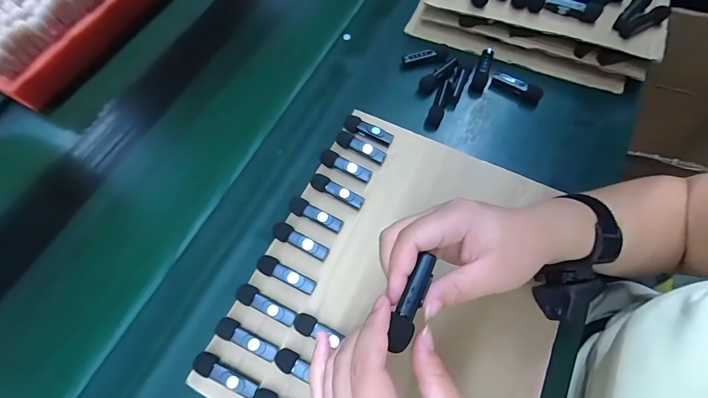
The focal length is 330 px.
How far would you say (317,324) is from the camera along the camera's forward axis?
321 millimetres

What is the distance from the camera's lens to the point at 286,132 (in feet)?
1.408

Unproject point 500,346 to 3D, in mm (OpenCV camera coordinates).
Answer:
(149, 149, 336)

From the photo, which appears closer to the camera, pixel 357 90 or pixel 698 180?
pixel 698 180

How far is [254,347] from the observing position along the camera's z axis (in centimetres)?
31.4

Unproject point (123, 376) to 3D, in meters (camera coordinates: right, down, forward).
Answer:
(-0.225, 0.174, 0.324)

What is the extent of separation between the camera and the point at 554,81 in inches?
17.30

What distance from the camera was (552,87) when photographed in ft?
1.415

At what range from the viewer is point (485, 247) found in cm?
21.6

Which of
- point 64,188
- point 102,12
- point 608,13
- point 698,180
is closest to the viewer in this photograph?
point 698,180

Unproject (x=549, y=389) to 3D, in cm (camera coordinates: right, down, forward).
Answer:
(18.6, 18.1, 31.5)

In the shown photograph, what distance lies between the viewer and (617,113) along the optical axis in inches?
16.54

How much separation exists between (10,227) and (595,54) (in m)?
0.979

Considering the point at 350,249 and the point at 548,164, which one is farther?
the point at 548,164

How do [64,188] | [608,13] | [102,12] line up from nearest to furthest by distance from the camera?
[608,13] → [102,12] → [64,188]

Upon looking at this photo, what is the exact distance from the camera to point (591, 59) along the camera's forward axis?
16.38 inches

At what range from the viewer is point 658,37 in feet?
1.297

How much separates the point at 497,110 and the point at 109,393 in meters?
0.527

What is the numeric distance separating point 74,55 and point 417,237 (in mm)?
578

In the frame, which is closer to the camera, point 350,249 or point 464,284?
point 464,284

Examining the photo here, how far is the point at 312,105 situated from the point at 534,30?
296 mm

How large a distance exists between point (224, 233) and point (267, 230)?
0.052 meters

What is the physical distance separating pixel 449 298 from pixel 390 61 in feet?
1.170
